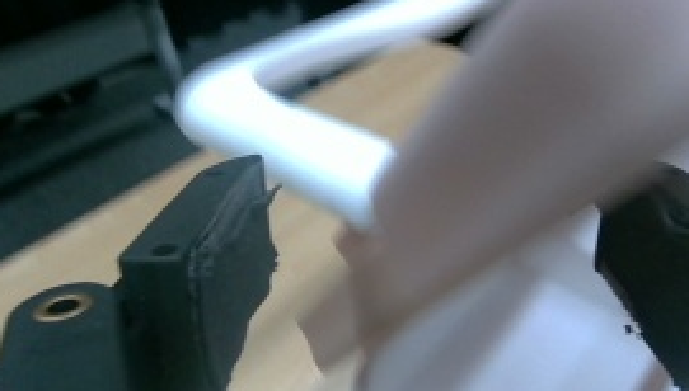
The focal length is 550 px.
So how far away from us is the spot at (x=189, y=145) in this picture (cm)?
About 181 cm.
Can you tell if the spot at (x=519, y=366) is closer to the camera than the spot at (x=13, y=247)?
yep
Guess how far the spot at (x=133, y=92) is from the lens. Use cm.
The camera is 214 cm from the spot at (x=133, y=92).
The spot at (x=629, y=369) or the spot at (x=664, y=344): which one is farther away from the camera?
The farther one is the spot at (x=629, y=369).
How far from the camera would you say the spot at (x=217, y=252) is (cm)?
Maybe 8 cm.
